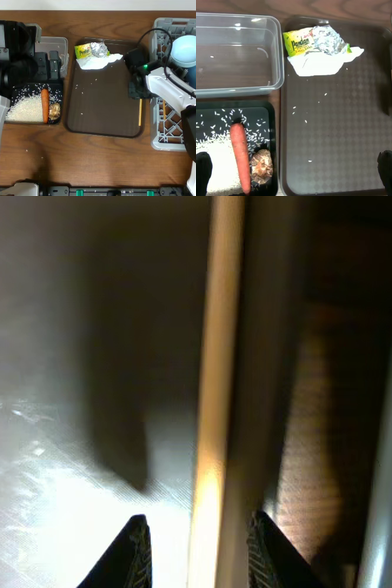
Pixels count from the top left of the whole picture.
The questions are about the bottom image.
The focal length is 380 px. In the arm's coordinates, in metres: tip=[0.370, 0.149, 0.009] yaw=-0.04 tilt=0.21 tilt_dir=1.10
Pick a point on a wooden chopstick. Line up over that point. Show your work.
Wooden chopstick: at (213, 373)
Spot straight below the gripper: (198, 511)
Gap right in the picture ≈ 0.003 m
Gap up in the picture ≈ 0.041 m
Picture right, in the arm's axes = (cos(yaw), sin(yaw)) = (cos(-0.04), sin(-0.04)) = (0.999, -0.040)
Picture up, in the arm's axes = (-sin(yaw), cos(yaw)) = (0.040, 0.999)
Move = gap right × picture right + gap up × picture up = 0.003 × (0.999, -0.040) + 0.041 × (0.040, 0.999) = (0.005, 0.041) m
Goal = tip + move = (0.370, 0.149) + (0.005, 0.041) = (0.375, 0.190) m
Distance to move = √(0.005² + 0.041²) = 0.041 m
Already lined up (within 0.02 m)? 0.041 ≥ 0.02, so no
